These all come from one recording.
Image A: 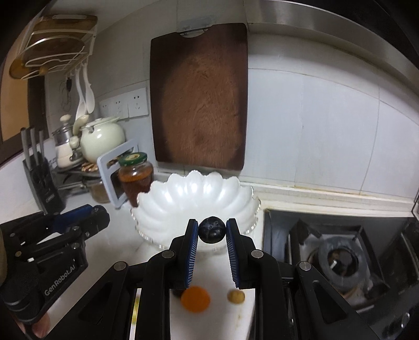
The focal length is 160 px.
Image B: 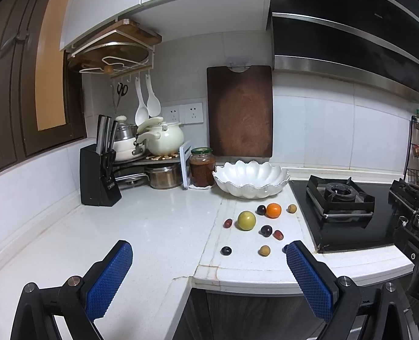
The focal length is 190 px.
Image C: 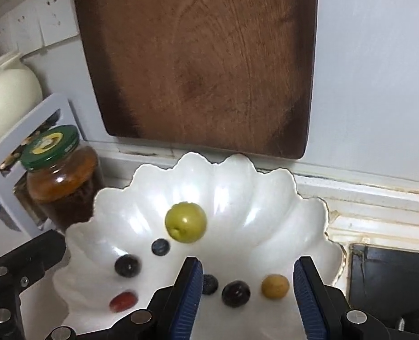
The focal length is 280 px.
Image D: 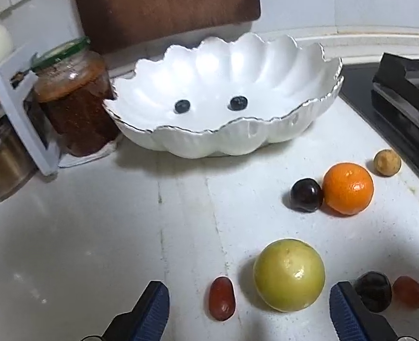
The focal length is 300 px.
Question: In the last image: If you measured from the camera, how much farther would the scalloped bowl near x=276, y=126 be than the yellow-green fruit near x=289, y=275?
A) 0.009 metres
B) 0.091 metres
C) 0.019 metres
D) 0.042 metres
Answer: B

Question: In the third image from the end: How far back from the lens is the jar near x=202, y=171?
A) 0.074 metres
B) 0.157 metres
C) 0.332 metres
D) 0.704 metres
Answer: D

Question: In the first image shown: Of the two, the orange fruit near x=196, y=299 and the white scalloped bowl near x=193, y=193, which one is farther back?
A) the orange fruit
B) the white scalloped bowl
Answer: B

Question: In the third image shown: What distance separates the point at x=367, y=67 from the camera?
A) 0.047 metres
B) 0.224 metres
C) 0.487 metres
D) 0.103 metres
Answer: B

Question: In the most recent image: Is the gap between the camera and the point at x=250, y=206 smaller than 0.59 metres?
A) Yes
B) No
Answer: A

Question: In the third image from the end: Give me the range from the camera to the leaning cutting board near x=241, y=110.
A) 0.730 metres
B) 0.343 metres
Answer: A

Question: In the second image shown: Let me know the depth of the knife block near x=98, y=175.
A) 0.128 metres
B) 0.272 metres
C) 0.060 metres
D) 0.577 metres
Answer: D

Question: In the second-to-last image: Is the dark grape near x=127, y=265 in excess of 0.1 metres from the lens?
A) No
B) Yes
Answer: B

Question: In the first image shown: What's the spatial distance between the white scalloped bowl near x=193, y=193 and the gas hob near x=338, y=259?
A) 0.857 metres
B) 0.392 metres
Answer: B

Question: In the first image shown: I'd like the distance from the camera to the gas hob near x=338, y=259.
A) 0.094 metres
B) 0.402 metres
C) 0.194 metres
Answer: C

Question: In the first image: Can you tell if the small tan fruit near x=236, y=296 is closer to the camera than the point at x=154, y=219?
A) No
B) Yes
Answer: B

